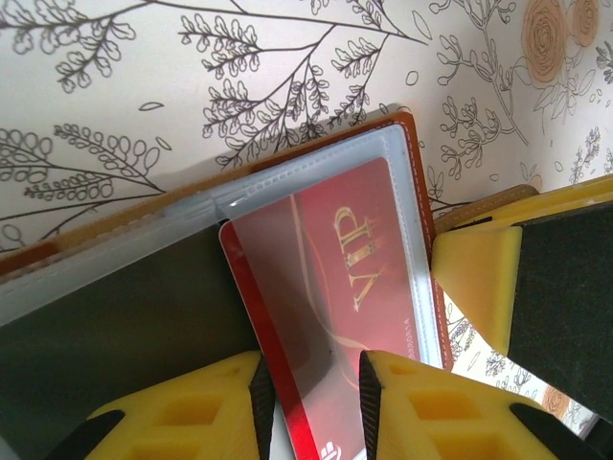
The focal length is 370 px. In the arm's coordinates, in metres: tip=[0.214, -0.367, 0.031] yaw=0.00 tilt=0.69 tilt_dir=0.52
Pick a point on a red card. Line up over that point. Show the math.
Red card: at (318, 263)
Spot straight below the gripper: (306, 360)
Offset right in the image ~ 0.004 m
Offset up in the image ~ 0.026 m
Image right, in the arm's axes = (cos(yaw), sin(yaw)) = (cos(0.00), sin(0.00)) = (1.000, 0.000)
Image up, in the arm's axes = (-sin(yaw), cos(yaw)) = (0.000, 1.000)
Move = offset right * image right + offset up * image up = 0.004 * (1.000, 0.000) + 0.026 * (0.000, 1.000) = (0.004, 0.026) m
Target = tip + move = (0.214, -0.367) + (0.004, 0.026) = (0.218, -0.341) m
Distance to move = sqrt(0.004**2 + 0.026**2) = 0.026 m
Lined up before the move (within 0.02 m)? 0.026 >= 0.02, so no
